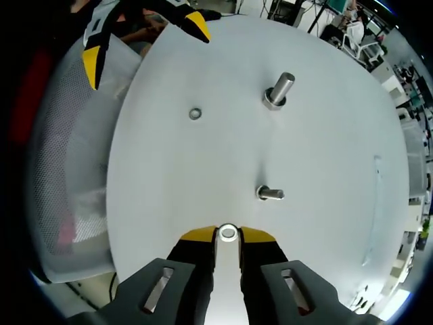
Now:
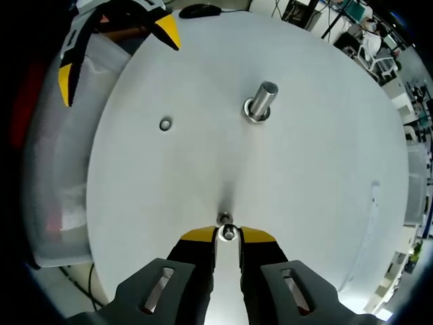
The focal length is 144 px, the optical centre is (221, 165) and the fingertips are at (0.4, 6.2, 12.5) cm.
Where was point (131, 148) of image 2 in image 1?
[160, 139]
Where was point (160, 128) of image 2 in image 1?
[190, 117]
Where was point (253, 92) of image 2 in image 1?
[270, 82]
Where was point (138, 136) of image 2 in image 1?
[166, 126]
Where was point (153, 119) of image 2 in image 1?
[182, 109]
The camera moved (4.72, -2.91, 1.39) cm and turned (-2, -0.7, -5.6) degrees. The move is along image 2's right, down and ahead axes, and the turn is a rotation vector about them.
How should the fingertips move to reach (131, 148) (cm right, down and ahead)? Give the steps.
Same point in image 1: (160, 139)
Lens distortion: too large to triangulate
Depth ~ 17.3 cm
Right of the camera ~ -12.6 cm
Down from the camera ~ -2.3 cm
Offset = (right, down, depth) - fingertips = (-12.6, -2.3, 17.3) - (0.4, 6.2, 12.5) = (-13.0, -8.5, 4.8) cm
Would closing now pinch that exact spot? no
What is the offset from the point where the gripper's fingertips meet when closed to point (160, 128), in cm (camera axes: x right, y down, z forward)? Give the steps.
Same point in image 1: (190, 117)
Lens distortion: too large to triangulate
Depth ~ 17.7 cm
Right of the camera ~ -8.1 cm
Down from the camera ~ -5.0 cm
Offset = (right, down, depth) - fingertips = (-8.1, -5.0, 17.7) - (0.4, 6.2, 12.5) = (-8.5, -11.2, 5.2) cm
Would closing now pinch that exact spot? no
